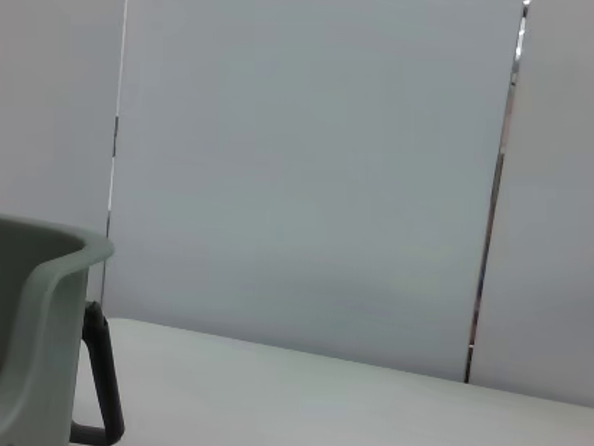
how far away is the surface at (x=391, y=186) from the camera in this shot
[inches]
~34.1 inches
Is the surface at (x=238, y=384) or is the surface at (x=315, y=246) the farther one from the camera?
The surface at (x=315, y=246)
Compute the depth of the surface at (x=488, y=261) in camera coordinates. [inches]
~33.8 inches
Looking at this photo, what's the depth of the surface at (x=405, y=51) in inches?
~33.3 inches
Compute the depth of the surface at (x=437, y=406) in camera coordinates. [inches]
~30.3 inches
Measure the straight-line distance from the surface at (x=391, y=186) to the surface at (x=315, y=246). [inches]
~3.8 inches
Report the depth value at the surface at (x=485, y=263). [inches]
~33.8 inches
